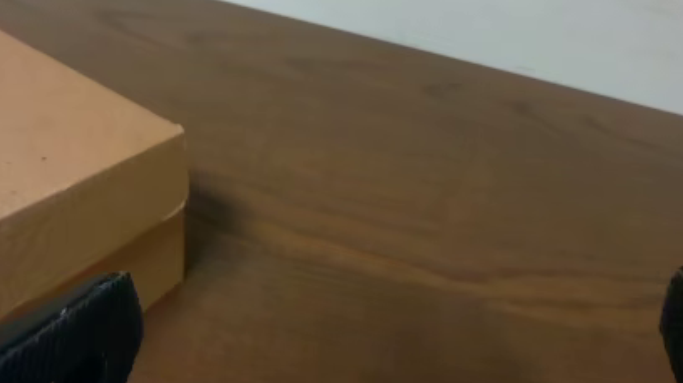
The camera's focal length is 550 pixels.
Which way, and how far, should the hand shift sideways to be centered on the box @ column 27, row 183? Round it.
Roughly 13 cm to the left.

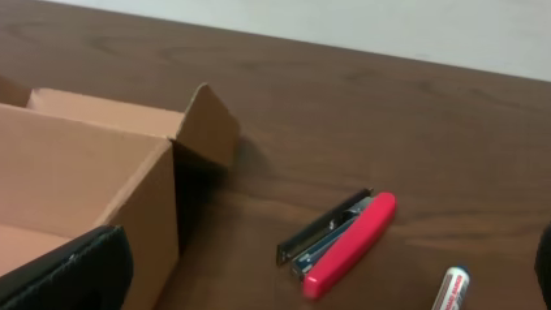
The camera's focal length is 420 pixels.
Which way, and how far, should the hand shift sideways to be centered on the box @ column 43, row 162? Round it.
Roughly 17 cm to the left.

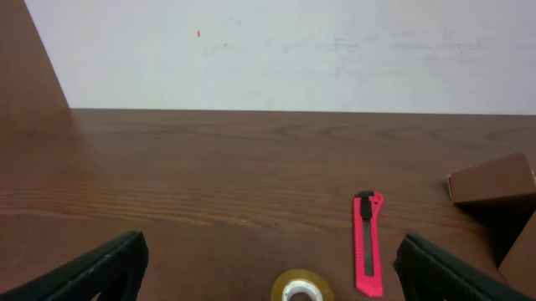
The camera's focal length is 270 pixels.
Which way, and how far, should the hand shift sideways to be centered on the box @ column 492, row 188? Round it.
Roughly 23 cm to the right.

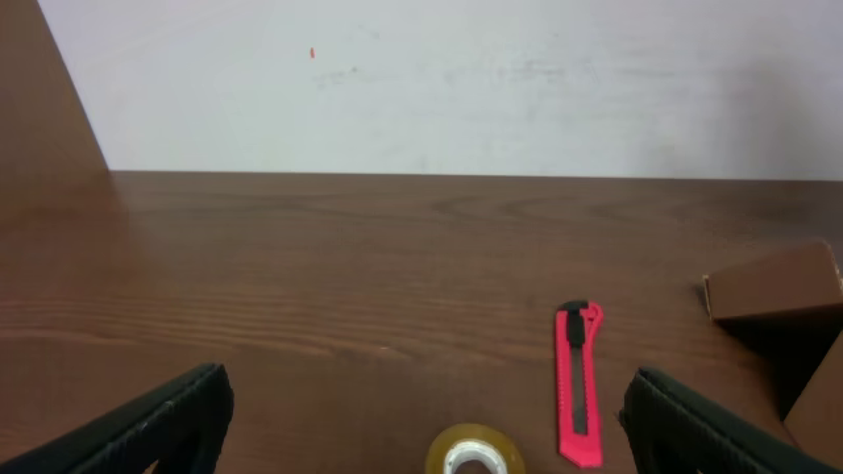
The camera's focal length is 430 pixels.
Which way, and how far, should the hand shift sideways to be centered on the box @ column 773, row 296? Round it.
Roughly 23 cm to the right.

